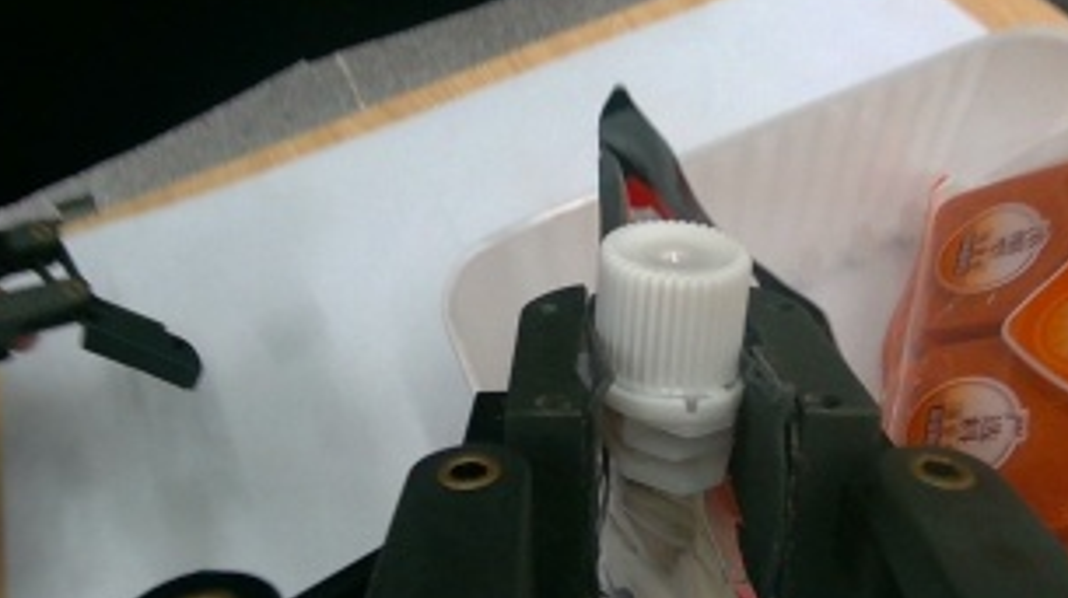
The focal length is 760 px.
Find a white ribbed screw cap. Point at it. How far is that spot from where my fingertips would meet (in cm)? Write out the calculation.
Where the fingertips would meet: pixel (650, 351), depth ~ 11.2 cm
White ribbed screw cap: pixel (677, 267), depth ~ 8.9 cm
Ahead = object depth - fingertip depth = 8.9 - 11.2 = -2.3 cm
Right of the fingertips ~ 0.1 cm
Down from the fingertips ~ -1.1 cm
Distance = sqrt(ahead**2 + right**2 + down**2) = sqrt((-2.3)**2 + 0.1**2 + (-1.1)**2) = 2.6 cm
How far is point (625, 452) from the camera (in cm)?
9.4
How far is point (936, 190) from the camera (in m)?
0.304
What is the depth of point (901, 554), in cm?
6.4
